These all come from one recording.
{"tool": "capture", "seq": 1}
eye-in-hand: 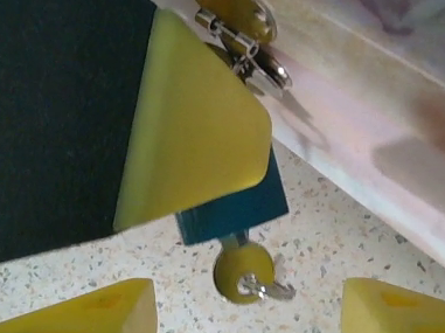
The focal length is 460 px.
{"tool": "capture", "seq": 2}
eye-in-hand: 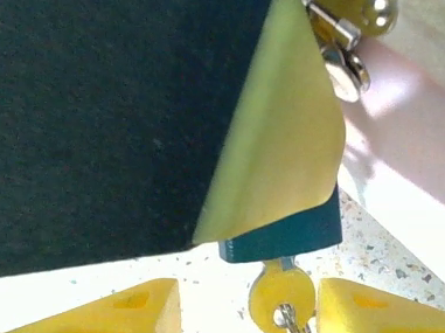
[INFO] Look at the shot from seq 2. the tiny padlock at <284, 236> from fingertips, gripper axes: right by 0.7cm, up by 1.8cm and back by 0.1cm
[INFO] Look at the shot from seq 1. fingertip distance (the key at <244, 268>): 1.1cm
